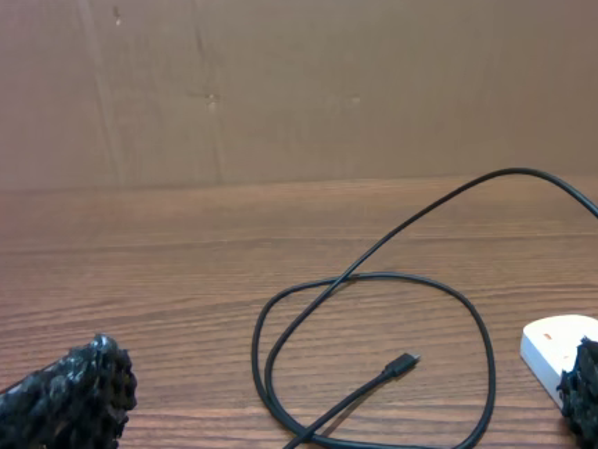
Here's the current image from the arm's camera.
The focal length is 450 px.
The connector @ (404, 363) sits 9.7 inches from the gripper's fingertips.
